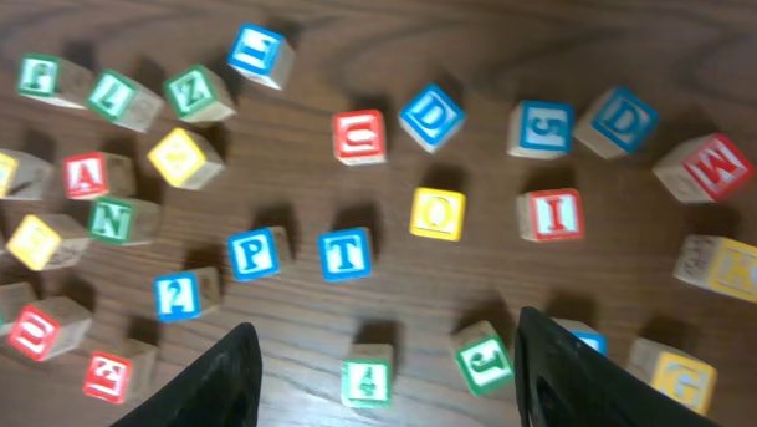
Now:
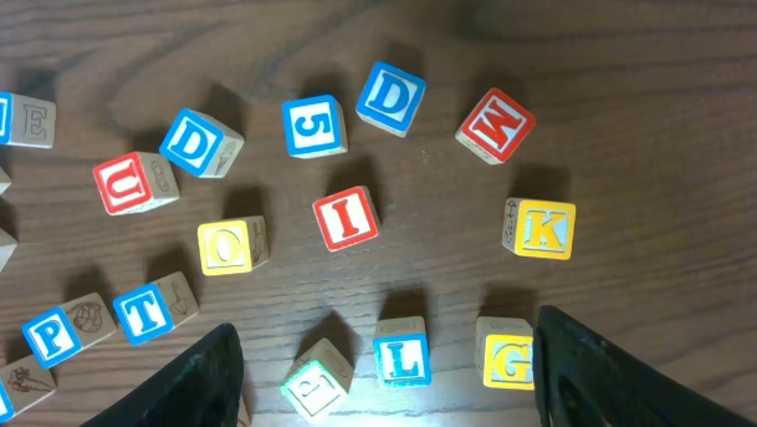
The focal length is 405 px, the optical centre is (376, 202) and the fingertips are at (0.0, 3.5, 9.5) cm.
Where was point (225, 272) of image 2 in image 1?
[432, 235]
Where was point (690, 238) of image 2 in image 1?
out of view
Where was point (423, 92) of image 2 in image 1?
[655, 124]
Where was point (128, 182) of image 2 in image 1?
[364, 134]
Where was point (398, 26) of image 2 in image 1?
[624, 63]
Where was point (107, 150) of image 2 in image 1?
[330, 103]
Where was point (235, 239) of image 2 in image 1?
[449, 208]
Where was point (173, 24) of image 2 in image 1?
[422, 12]
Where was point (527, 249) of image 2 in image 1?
[722, 284]
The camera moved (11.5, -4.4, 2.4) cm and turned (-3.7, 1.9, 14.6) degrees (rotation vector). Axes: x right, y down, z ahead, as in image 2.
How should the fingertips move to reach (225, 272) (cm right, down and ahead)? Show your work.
In image 1: (432, 235)
Lens distortion: small
Without the rotation = (432, 235) rotated by (3.7, -1.9, -14.6) degrees = (422, 196)
Parallax in x = 422 - 225 = 197 px
Pixels from centre = 422 - 376 = 46 px
Depth = (focal length * move right - pixels from centre * move ahead) / parallax = (405 * 11.5 - 46 * 2.4) / 197 = (4657.5 - 110.4) / 197 = 4547.1 / 197 = 23.1 cm
Right of the camera = (x - centre x) * depth / focal length = (225 - 376) * 23.1 / 405 = -8.6 cm
Down from the camera = (y - centre y) * depth / focal length = (272 - 202) * 23.1 / 405 = 4.0 cm
From the fingertips = (right, down, depth) - fingertips = (-8.6, 4.0, 23.1) - (0.0, 3.5, 9.5) = (-8.6, 0.5, 13.6) cm
Is that point where the fingertips would close? no
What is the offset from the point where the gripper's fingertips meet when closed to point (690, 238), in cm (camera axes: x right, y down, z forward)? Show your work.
In image 1: out of view, so can't triangulate
Depth by eye ≈ 24.1 cm
Right of the camera ≈ 19.0 cm
Down from the camera ≈ 2.2 cm
From the fingertips = (right, down, depth) - fingertips = (19.0, 2.2, 24.1) - (0.0, 3.5, 9.5) = (19.0, -1.3, 14.6) cm
Is that point where the fingertips would close? no
